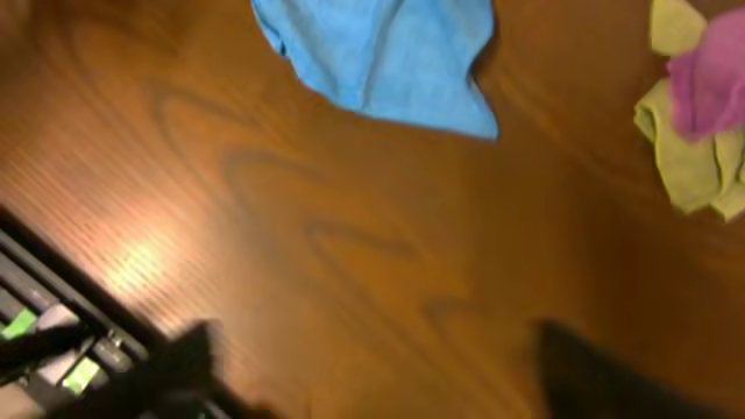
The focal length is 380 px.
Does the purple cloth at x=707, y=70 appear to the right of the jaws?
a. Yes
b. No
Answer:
a.
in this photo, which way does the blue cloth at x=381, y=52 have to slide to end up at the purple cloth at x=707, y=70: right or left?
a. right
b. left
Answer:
a.
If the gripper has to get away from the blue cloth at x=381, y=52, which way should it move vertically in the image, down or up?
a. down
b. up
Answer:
a.
